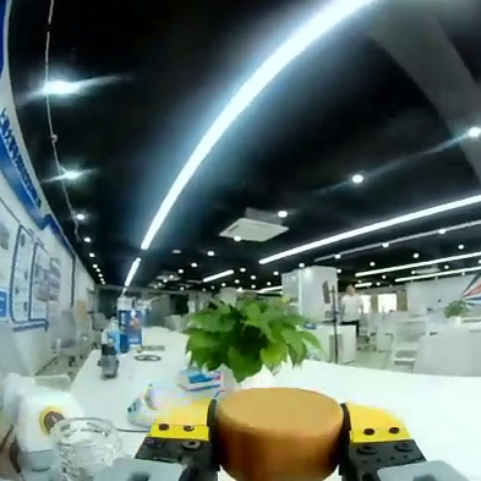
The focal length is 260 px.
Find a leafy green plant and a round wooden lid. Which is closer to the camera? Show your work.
Leafy green plant: pixel (246, 337), depth ≈ 62.5 cm
Round wooden lid: pixel (278, 432), depth ≈ 7.3 cm
Comparison: 7.3 < 62.5
Answer: round wooden lid
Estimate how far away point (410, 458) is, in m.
0.056
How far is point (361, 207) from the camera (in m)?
3.811
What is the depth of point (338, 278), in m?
5.373
